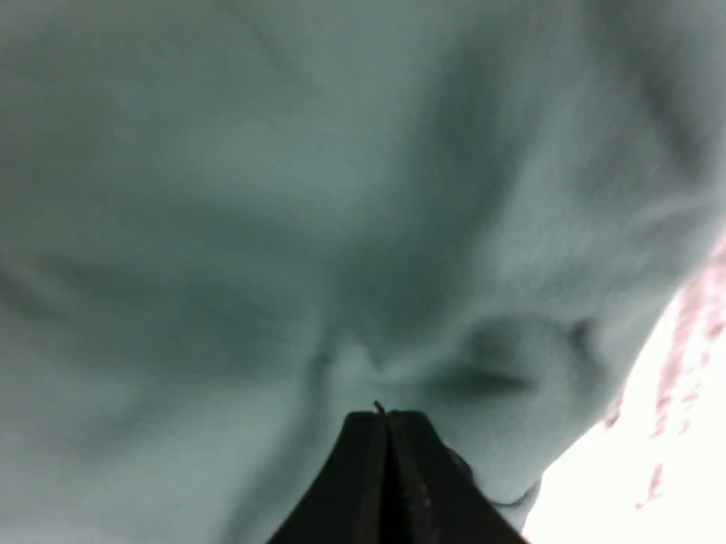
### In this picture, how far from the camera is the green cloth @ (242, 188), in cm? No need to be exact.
15 centimetres

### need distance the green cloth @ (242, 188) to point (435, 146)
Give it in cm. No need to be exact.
4 centimetres

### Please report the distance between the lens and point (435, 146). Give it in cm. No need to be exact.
14 centimetres

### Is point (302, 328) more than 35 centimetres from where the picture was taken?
No

